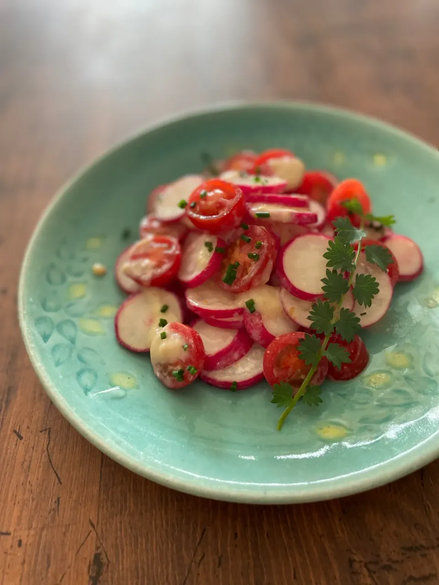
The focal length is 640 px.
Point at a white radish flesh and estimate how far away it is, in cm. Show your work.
Position in the image: (378, 298)
Edges: (365, 254), (373, 324)
Span in pixels = √((373 − 365)² + (324 − 254)²) = 70 px
True span ≈ 2.7 cm
Distance from the camera = focal length × true span / span in pixels = 640 × 2.7 / 70 = 24.7 cm
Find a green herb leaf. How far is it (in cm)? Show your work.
Position in the image: (340, 255)
Edges: (331, 240), (348, 271)
Span in pixels = √((348 − 331)² + (271 − 240)²) = 35 px
True span ≈ 1.3 cm
Distance from the camera = focal length × true span / span in pixels = 640 × 1.3 / 35 = 23.8 cm
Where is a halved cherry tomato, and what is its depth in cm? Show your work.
Position in the image: (247, 264)
Edges: (229, 291), (267, 231)
Span in pixels = √((267 − 229)² + (291 − 231)²) = 71 px
True span ≈ 2.8 cm
Distance from the camera = focal length × true span / span in pixels = 640 × 2.8 / 71 = 25.2 cm
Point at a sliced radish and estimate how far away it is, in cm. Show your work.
Position in the image: (305, 307)
Edges: (284, 308), (353, 304)
Span in pixels = √((353 − 284)² + (308 − 304)²) = 69 px
True span ≈ 2.6 cm
Distance from the camera = focal length × true span / span in pixels = 640 × 2.6 / 69 = 24.1 cm
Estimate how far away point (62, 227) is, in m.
0.282
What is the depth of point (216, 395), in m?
0.240
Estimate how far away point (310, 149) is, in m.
0.315
